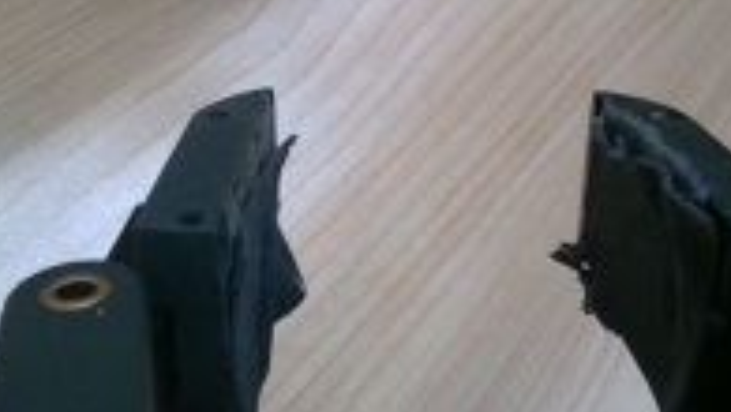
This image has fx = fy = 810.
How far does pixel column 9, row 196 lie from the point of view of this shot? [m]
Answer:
About 0.161 meters
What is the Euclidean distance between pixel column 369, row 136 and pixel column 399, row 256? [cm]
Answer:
About 3.0 centimeters
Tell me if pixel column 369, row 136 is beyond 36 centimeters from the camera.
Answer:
No
